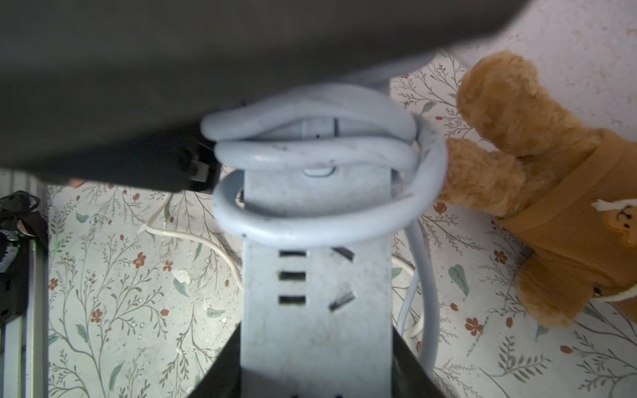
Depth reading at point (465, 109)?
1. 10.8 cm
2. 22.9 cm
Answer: 2. 22.9 cm
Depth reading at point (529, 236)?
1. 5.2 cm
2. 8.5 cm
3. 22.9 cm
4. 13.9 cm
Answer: 3. 22.9 cm
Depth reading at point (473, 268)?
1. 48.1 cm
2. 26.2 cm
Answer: 2. 26.2 cm
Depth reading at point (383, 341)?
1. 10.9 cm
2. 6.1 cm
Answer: 2. 6.1 cm
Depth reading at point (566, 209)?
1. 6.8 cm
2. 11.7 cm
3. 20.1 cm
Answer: 3. 20.1 cm
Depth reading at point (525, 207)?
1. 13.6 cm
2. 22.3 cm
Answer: 2. 22.3 cm
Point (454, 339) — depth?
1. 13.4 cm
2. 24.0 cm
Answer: 2. 24.0 cm
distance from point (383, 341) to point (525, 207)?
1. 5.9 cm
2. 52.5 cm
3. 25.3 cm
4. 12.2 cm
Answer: 3. 25.3 cm
